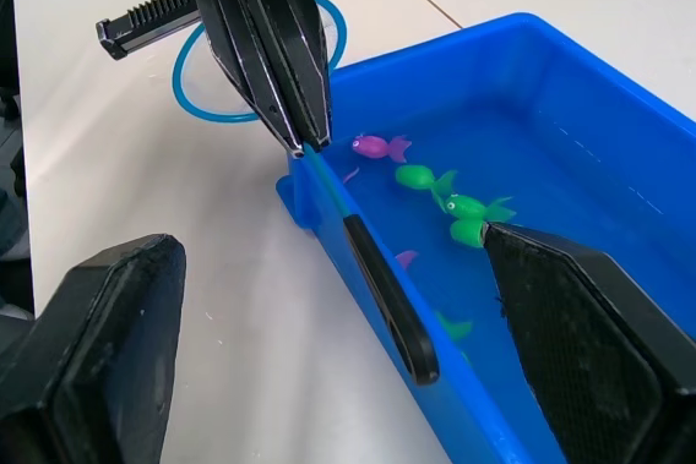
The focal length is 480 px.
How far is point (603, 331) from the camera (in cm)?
6.3
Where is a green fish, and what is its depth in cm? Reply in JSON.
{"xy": [414, 176], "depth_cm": 27.6}
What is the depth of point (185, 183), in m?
0.312
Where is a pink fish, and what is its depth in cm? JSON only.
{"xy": [370, 146], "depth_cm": 28.9}
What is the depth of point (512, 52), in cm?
29.6
